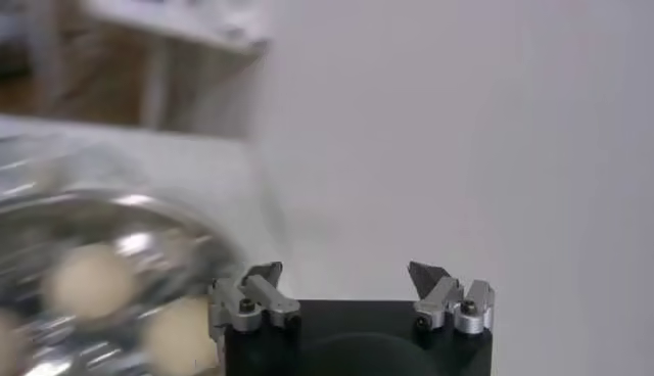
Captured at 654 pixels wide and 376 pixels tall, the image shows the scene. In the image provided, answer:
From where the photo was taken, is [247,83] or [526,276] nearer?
[526,276]

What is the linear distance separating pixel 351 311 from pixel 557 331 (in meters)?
0.209

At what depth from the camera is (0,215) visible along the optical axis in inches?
12.14

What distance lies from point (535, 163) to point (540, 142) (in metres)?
0.018

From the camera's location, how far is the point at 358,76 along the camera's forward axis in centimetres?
50.6

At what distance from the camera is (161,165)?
2.277ft

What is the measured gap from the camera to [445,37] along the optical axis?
0.376 meters

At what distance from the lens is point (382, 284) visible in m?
0.441

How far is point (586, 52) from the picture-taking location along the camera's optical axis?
26.1 cm

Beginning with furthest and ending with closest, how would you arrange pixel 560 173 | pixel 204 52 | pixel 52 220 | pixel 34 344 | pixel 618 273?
pixel 204 52, pixel 52 220, pixel 34 344, pixel 560 173, pixel 618 273

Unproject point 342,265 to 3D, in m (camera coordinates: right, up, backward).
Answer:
(0.019, -0.117, -0.518)

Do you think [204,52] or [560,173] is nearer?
[560,173]

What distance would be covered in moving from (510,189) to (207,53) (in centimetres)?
106.2

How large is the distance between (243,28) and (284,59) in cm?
17.7

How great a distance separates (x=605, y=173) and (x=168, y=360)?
399 mm

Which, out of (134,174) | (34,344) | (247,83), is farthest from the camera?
(247,83)

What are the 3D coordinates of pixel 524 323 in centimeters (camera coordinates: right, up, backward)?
(16.7, -11.5, -28.5)

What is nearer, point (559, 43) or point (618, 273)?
point (618, 273)

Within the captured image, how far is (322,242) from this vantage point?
0.574 m

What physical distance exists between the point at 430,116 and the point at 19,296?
45.7 cm

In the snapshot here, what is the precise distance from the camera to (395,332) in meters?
0.141

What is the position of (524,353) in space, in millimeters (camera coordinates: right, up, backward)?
(166, -140, -284)

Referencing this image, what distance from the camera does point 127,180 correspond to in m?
0.629
